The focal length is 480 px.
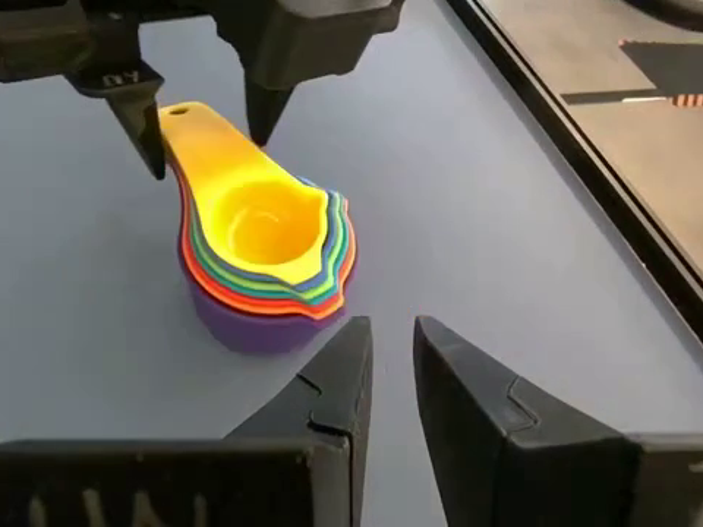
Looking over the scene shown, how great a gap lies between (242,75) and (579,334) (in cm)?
30.3

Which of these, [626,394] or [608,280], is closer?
[626,394]

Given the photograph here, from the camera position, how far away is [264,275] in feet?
0.615

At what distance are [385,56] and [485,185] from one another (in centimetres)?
16.0

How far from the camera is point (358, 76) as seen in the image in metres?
0.393

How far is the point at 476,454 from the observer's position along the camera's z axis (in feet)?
0.230

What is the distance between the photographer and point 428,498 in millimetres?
220

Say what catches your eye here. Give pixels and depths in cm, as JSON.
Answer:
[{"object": "measuring cups", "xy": [264, 251], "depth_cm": 21.5}]

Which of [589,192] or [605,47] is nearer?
[589,192]

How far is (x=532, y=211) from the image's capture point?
13.33 inches

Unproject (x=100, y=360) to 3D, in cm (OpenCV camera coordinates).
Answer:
(-12.0, 4.7, 22.9)

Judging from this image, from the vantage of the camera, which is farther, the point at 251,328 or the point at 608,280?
the point at 608,280

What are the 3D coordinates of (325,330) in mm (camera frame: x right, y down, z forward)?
(-14, 36, 257)

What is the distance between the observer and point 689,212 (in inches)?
65.04

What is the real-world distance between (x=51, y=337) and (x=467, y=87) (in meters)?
0.361

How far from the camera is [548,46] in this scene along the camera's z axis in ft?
6.729

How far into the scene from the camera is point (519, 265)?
308 millimetres

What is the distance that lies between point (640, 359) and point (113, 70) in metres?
0.311
